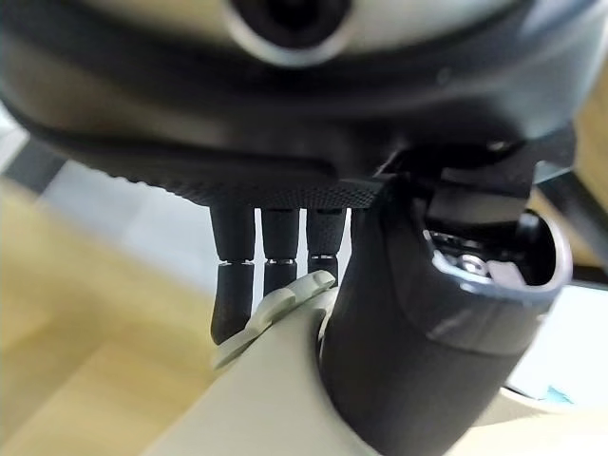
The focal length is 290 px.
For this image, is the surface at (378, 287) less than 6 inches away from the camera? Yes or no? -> yes
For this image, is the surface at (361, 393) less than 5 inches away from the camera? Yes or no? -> yes
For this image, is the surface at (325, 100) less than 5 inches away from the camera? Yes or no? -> yes
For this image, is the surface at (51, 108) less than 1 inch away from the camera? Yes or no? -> no
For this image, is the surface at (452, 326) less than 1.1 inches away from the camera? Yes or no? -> no
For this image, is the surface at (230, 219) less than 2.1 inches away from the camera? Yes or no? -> no
